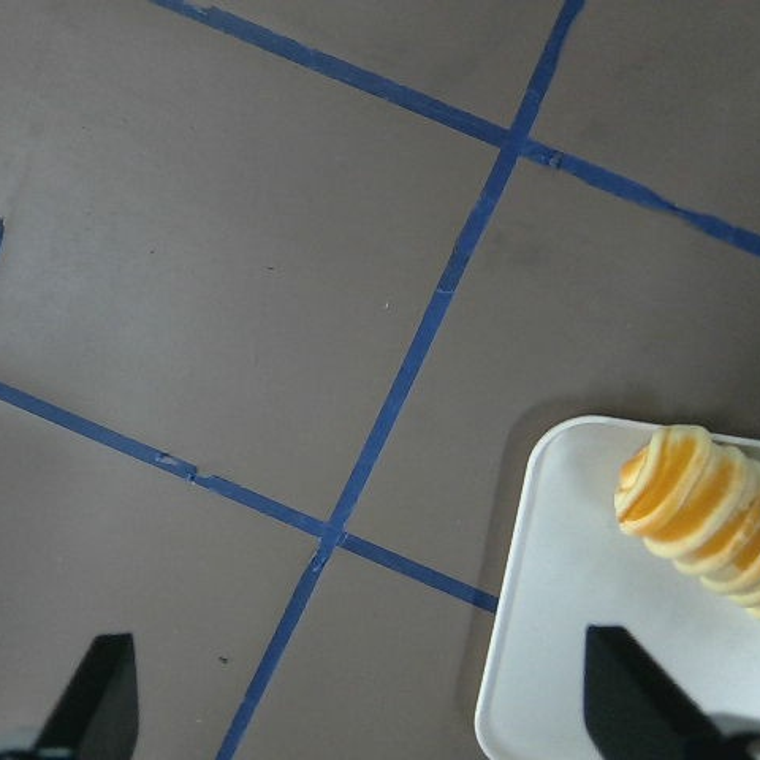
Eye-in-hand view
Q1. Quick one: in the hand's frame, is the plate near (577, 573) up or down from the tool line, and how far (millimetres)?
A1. down 82 mm

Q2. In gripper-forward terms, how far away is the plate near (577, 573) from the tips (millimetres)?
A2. approximately 254 mm

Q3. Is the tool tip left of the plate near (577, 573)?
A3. yes

